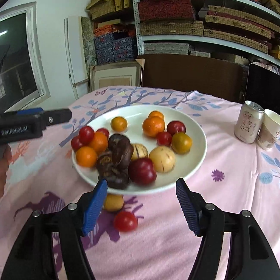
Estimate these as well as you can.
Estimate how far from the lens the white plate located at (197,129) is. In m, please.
~0.250 m.

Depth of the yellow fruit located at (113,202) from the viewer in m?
~0.158 m.

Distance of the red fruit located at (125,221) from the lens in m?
~0.134 m.

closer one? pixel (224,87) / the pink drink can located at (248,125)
The pink drink can located at (248,125).

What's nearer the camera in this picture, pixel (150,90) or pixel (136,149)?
Pixel (136,149).

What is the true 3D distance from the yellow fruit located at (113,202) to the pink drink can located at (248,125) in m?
~0.310 m.

